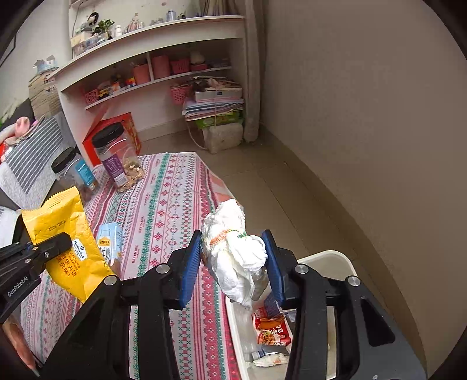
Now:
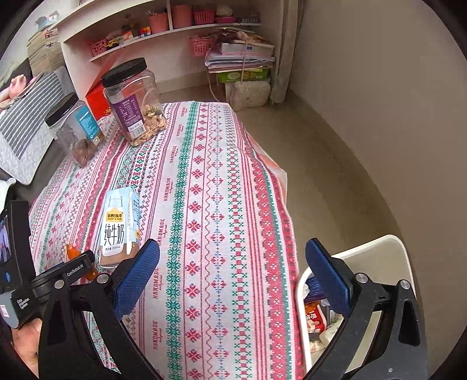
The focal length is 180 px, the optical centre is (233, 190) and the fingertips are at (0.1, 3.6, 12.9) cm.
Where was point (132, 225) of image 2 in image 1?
[115, 248]
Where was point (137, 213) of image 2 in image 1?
[120, 241]
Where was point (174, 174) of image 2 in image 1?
[146, 213]
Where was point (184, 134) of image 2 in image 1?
[155, 182]
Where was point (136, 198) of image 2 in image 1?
[120, 230]
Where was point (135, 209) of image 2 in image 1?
[118, 237]
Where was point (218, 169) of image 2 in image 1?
[176, 209]
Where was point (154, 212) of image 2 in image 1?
[131, 241]
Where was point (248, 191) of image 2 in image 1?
[195, 224]
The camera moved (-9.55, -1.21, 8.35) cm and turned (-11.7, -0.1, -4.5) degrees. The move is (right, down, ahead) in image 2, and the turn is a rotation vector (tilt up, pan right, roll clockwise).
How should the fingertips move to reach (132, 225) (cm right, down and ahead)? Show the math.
Same point in image 1: (115, 248)
Lens distortion: too large to triangulate
Depth by eye ≈ 20.3 cm
Right of the camera ≈ -13.1 cm
Down from the camera ≈ 4.4 cm
From the fingertips = (right, down, depth) - fingertips = (-13.1, 4.4, 20.3) - (0.1, 3.6, 12.9) = (-13.2, 0.8, 7.4) cm
If I closed now, would that point be between the fingertips? no
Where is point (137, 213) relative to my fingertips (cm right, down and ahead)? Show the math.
Same point in image 1: (120, 241)
Lens distortion: too large to triangulate
Depth by eye ≈ 22.4 cm
Right of the camera ≈ -13.4 cm
Down from the camera ≈ 3.2 cm
From the fingertips = (right, down, depth) - fingertips = (-13.4, 3.2, 22.4) - (0.1, 3.6, 12.9) = (-13.5, -0.4, 9.5) cm
If I closed now, would that point be between the fingertips? no
